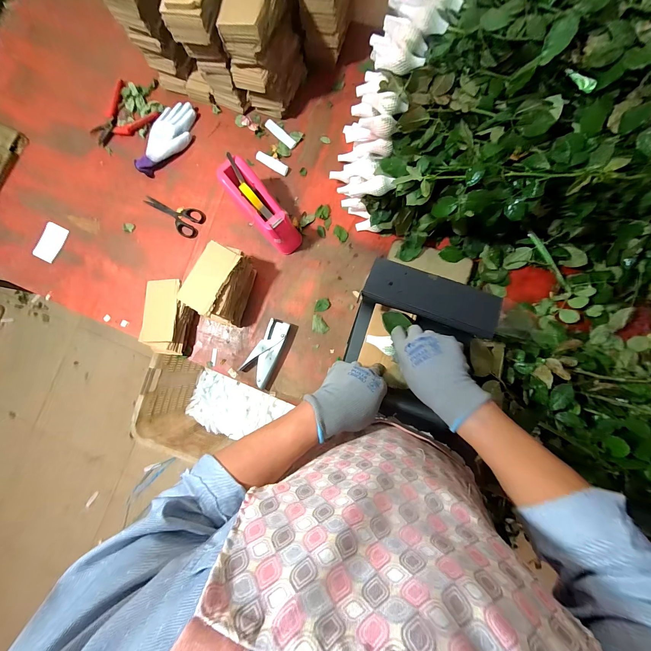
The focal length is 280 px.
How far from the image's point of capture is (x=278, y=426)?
0.36 meters

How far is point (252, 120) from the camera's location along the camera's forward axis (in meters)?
0.69

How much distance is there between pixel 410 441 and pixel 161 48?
93.3 cm

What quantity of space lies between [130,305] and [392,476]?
0.71m

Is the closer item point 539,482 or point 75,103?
point 539,482

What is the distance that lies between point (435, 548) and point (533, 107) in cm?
62.5

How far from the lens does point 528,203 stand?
1.510 ft

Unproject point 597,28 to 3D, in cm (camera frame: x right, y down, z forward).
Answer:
(42.4, -46.3, 43.5)

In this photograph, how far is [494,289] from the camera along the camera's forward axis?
59.8 cm

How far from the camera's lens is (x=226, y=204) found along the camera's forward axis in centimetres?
68.2

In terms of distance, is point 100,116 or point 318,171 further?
point 100,116

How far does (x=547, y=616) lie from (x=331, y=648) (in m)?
0.14

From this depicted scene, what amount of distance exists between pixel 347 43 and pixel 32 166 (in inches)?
34.39

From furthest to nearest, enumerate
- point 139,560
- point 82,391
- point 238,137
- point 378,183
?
1. point 82,391
2. point 238,137
3. point 378,183
4. point 139,560

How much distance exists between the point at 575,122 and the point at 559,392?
0.46 m

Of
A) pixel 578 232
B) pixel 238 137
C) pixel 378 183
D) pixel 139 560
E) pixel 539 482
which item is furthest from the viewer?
pixel 238 137

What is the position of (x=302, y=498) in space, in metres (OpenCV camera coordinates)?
(-0.020, 0.149, 0.242)

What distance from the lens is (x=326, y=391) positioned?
386mm

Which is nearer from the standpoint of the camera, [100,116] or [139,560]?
[139,560]

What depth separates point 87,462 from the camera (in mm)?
1444

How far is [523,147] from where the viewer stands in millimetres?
485

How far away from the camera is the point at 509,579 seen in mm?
191

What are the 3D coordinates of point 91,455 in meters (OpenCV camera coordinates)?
(-1.197, 0.666, 1.432)
